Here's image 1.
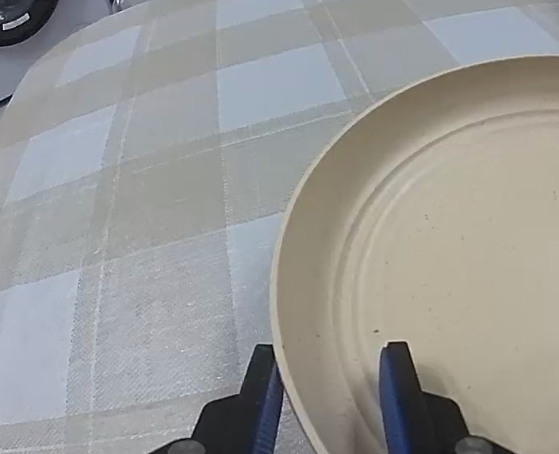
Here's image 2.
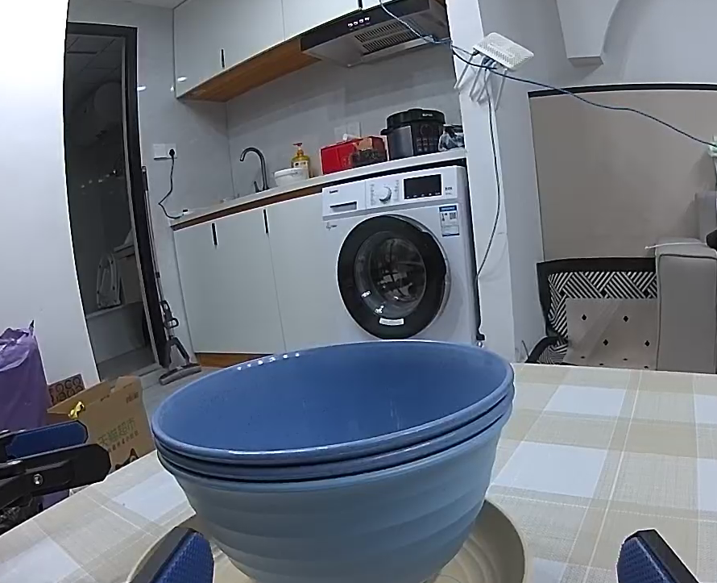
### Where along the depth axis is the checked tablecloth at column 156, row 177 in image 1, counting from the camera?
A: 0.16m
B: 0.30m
B

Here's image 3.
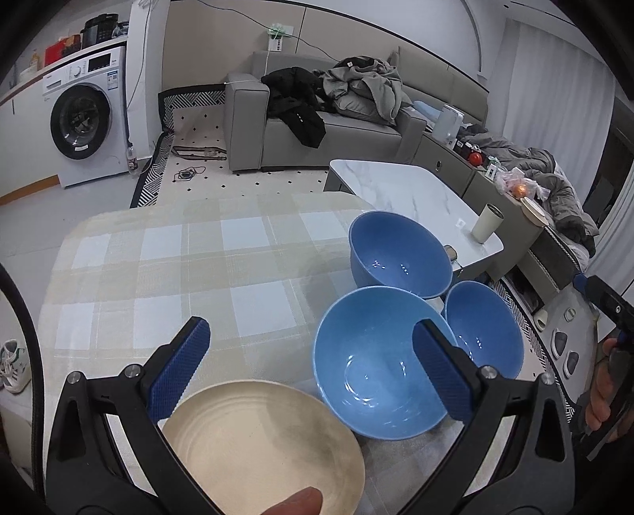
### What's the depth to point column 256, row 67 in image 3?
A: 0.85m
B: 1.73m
B

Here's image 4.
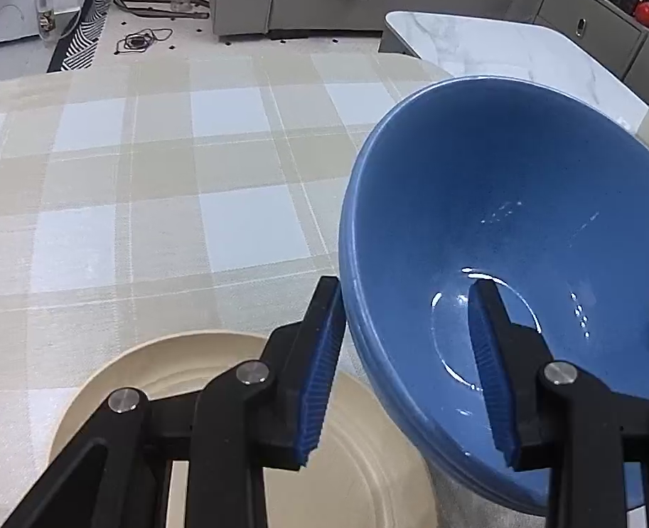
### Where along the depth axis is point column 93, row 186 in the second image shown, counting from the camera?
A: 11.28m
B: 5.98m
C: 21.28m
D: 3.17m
D

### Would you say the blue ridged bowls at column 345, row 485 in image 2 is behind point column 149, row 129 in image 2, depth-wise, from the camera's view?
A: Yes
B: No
B

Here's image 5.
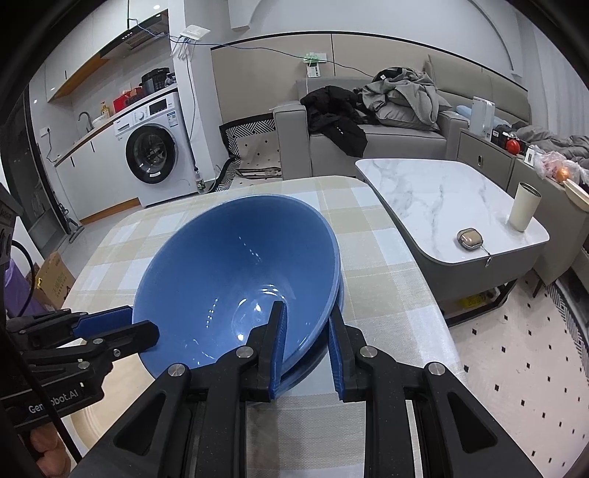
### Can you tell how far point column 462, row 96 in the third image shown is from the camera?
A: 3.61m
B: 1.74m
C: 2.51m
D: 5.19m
C

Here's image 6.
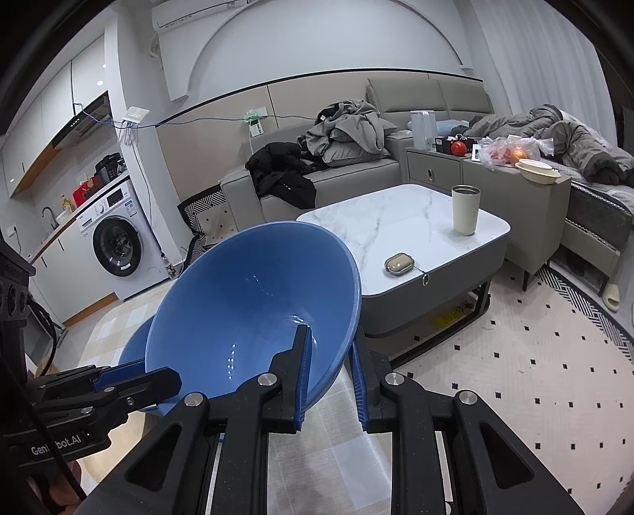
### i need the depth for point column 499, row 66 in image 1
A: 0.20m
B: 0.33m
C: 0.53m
A

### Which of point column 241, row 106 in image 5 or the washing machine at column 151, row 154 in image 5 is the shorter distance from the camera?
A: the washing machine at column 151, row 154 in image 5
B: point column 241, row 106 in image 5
A

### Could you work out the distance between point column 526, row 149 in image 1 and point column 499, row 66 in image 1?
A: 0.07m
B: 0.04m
B

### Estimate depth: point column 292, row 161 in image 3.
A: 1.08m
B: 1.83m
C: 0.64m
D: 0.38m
B

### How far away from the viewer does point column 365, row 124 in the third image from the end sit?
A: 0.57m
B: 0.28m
A

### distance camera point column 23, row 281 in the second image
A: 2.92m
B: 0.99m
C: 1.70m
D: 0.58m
C

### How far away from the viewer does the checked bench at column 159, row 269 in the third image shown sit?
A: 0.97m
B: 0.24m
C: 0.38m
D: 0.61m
C

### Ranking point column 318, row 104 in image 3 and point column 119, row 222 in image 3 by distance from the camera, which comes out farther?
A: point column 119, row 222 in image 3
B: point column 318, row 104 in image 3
B

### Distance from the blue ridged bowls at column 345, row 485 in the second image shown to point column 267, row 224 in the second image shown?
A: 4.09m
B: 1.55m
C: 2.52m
C

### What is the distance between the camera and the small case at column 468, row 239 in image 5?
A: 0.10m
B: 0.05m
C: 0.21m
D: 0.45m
D

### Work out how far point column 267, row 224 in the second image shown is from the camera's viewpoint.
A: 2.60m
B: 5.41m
A

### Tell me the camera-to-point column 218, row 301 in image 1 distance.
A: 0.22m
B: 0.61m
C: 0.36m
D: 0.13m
A

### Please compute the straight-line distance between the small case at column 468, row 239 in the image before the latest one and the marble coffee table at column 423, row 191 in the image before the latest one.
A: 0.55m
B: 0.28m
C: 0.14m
B

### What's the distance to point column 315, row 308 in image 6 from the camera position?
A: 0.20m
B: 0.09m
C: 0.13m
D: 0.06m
A

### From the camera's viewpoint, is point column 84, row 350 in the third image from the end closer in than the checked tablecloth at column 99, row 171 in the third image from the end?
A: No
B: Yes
B

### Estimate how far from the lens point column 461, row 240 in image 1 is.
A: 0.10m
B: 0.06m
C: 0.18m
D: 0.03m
C

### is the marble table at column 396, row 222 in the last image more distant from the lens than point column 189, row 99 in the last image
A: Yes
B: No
B

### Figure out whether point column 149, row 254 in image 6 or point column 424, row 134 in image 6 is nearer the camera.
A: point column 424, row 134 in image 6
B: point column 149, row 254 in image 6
A

